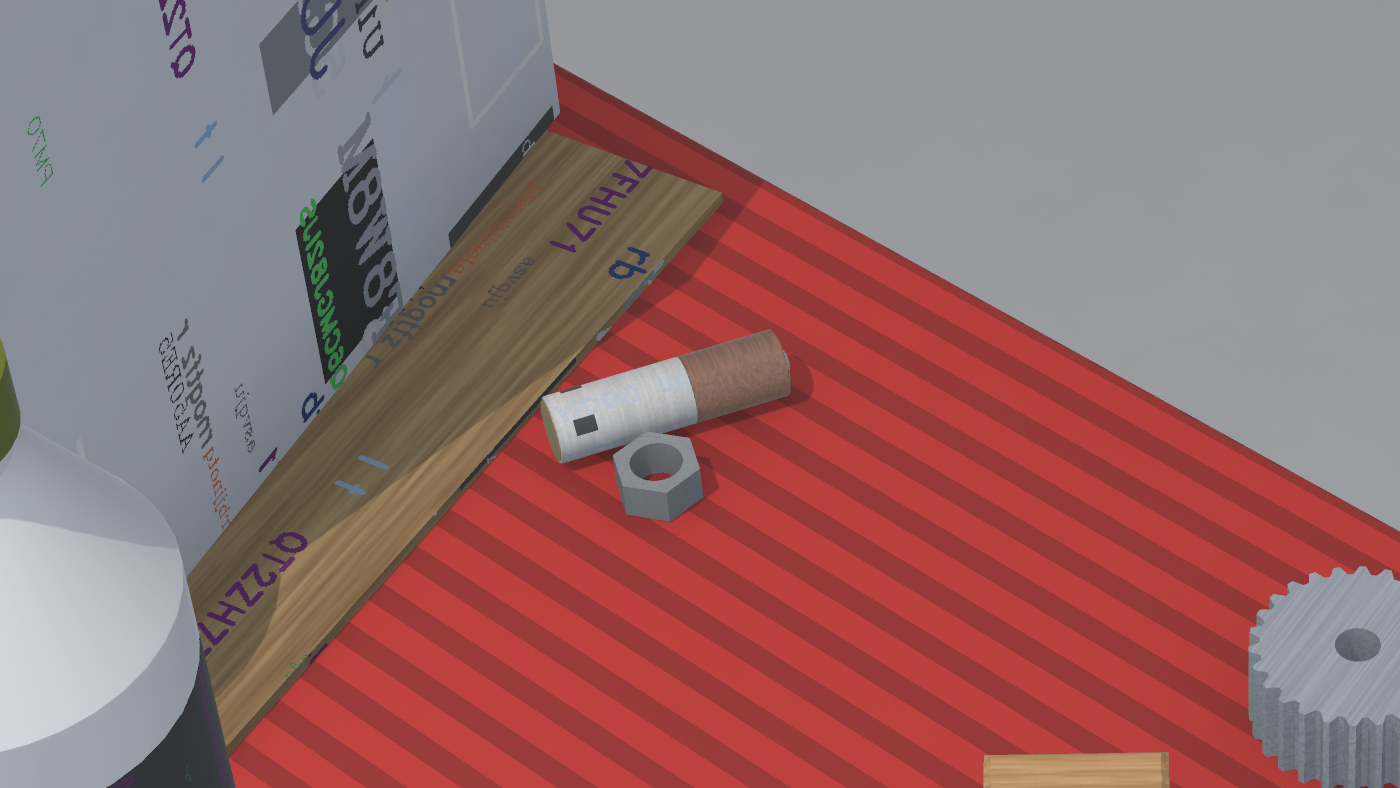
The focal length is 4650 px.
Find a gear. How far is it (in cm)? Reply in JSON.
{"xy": [1330, 679], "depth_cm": 86.7}
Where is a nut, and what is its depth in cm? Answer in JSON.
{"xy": [653, 461], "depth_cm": 94.6}
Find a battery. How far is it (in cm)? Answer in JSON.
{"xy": [666, 395], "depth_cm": 94.7}
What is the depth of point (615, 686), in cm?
90.7
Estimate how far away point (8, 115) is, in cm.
82.8
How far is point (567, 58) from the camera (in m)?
2.238
